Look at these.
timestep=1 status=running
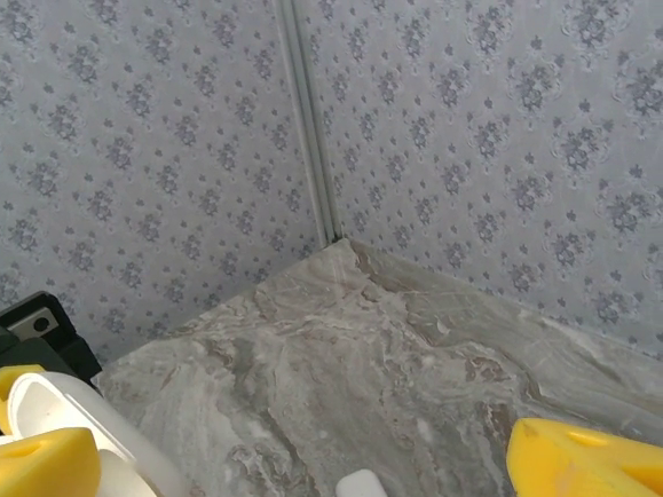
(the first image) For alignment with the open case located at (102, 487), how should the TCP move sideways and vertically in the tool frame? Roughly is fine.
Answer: Left: 4 cm / down: 1 cm
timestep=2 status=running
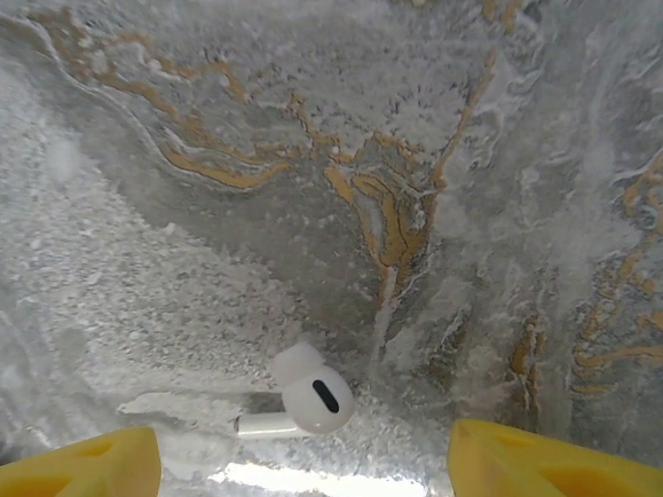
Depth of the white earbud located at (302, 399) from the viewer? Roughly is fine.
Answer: 10 cm
